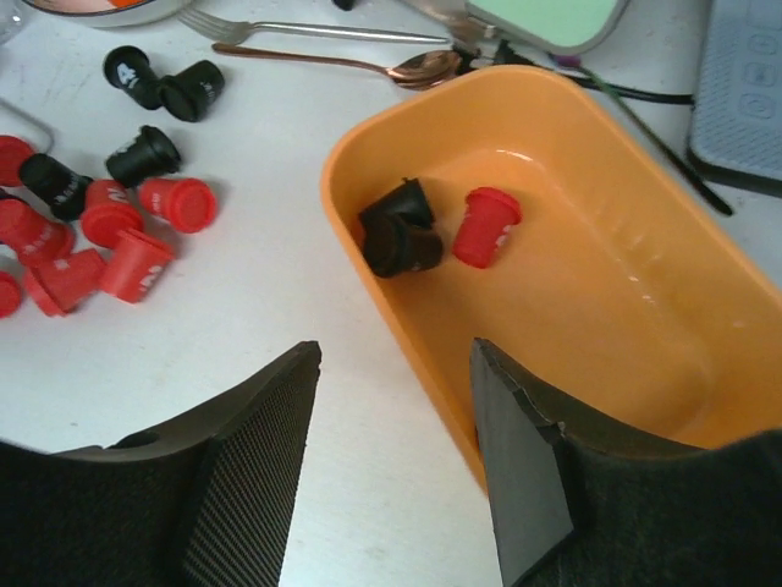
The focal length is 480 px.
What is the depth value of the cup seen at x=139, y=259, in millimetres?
roughly 295 mm

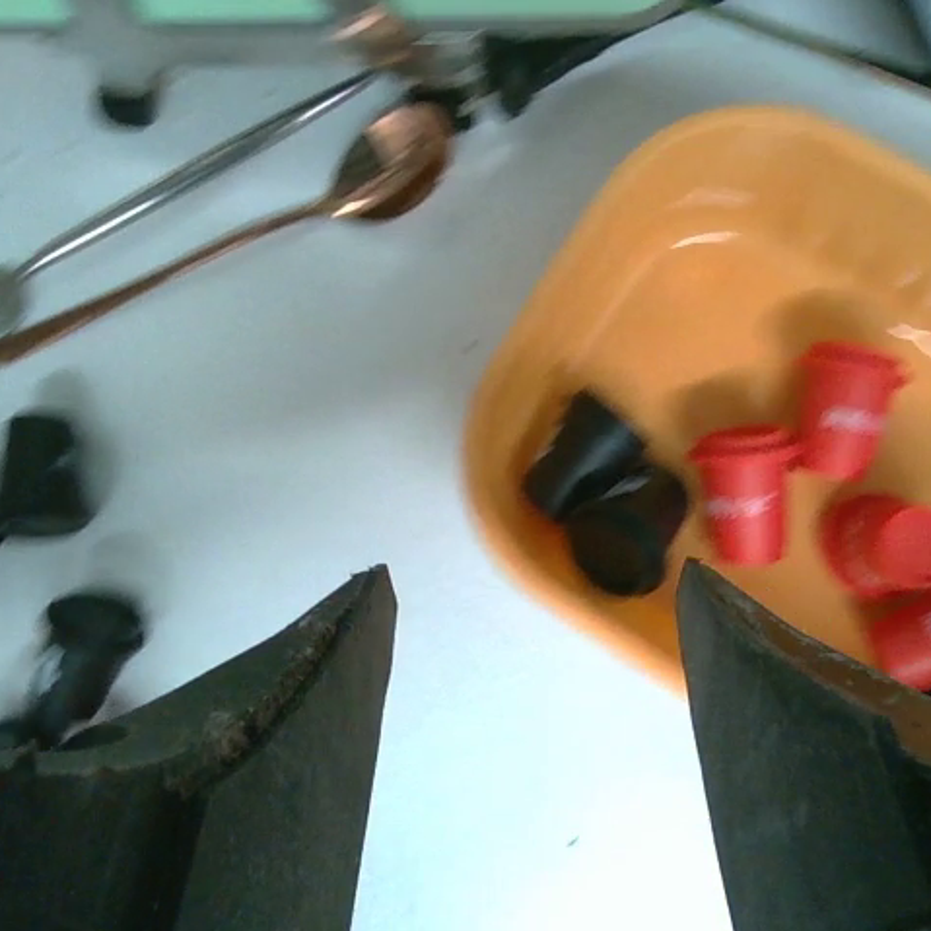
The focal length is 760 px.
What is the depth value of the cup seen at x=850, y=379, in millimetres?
roughly 246 mm

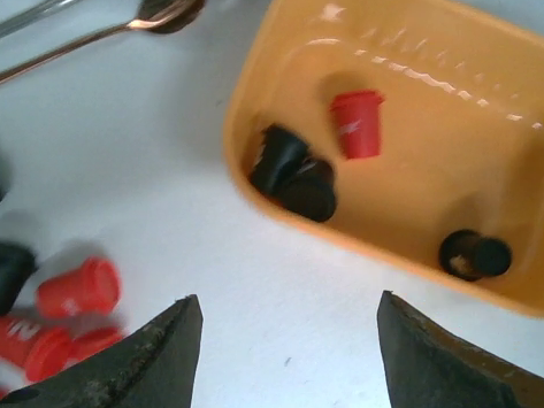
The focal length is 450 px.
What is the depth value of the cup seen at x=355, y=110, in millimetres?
roughly 291 mm

